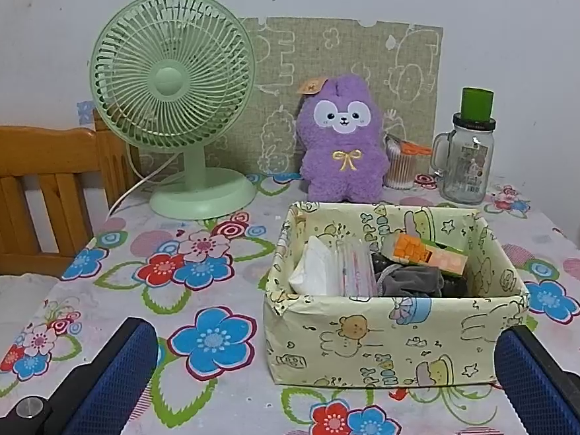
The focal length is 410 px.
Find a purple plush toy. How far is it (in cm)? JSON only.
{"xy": [339, 121], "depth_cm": 62.6}
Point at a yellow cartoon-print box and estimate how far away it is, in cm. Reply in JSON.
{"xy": [339, 342], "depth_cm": 28.0}
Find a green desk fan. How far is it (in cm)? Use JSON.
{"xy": [171, 73], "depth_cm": 44.2}
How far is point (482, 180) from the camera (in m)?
0.629
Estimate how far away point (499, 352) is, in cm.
10.3
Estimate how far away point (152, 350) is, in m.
0.103
